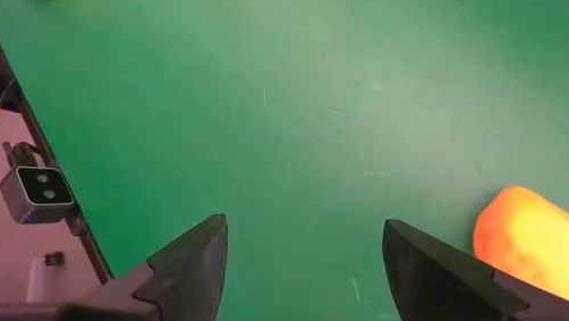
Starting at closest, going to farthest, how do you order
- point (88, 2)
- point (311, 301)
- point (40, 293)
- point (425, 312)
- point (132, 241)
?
point (425, 312)
point (311, 301)
point (132, 241)
point (88, 2)
point (40, 293)

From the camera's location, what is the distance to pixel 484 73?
0.247 metres

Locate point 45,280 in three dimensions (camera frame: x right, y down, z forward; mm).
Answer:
(-959, 483, 1430)

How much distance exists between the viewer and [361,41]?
0.906 feet

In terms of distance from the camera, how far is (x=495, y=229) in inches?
7.66

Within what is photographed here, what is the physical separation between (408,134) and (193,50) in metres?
0.195

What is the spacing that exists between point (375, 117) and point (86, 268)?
0.292 metres

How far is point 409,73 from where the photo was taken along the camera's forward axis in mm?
262

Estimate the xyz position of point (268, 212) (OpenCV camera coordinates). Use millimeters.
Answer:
(-13, 40, 281)

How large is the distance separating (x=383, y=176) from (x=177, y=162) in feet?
0.556

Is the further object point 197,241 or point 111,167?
point 111,167

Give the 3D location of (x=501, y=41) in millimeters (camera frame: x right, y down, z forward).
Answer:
(143, -78, 246)

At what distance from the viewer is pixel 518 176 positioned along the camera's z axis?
233mm

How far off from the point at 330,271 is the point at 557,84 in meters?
0.189

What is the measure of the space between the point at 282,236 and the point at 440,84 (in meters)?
0.155

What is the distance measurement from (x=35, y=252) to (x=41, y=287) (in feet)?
0.491

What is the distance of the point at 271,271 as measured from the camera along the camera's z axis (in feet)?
0.899

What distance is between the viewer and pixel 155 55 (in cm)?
33.4

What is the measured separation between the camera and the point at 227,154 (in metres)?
0.298

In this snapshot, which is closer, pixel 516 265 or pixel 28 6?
pixel 516 265

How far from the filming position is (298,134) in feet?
0.924

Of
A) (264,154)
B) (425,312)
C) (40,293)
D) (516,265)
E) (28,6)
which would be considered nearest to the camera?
(425,312)

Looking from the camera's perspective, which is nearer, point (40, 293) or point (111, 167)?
point (111, 167)
